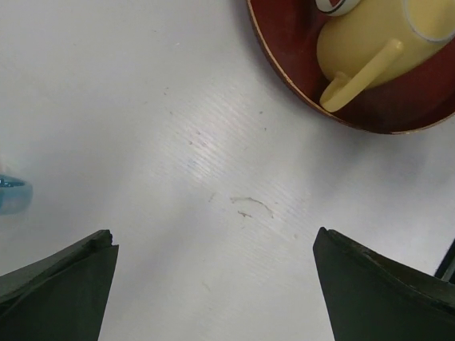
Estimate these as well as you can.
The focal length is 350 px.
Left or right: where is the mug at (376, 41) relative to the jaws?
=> right
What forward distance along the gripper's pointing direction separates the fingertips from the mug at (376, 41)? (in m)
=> around 0.186 metres
